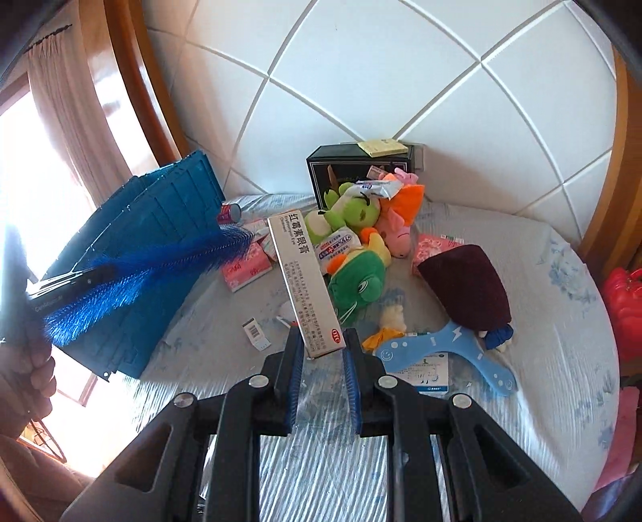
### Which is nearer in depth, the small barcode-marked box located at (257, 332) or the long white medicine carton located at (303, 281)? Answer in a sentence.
It's the long white medicine carton.

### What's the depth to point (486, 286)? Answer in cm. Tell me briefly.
Depth: 38.4 centimetres.

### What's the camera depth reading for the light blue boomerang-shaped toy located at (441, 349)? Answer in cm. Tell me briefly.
Somewhere near 35.1 centimetres.

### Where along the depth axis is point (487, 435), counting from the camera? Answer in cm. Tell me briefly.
4.9 centimetres or so.

